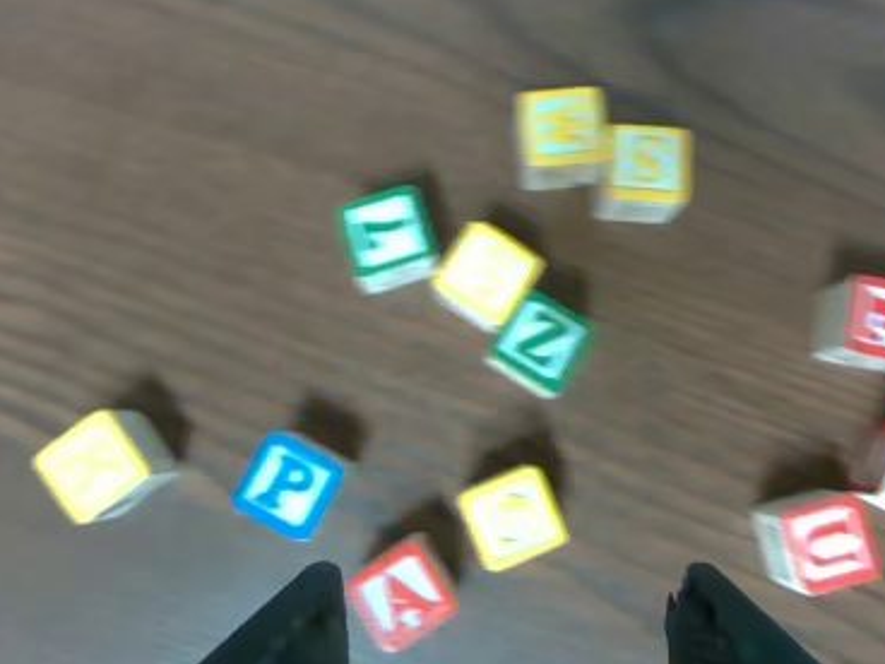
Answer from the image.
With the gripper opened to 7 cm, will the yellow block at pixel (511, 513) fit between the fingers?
yes
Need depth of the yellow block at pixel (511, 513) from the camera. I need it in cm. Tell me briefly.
Measured from the camera, the yellow block at pixel (511, 513) is 28.0 cm away.
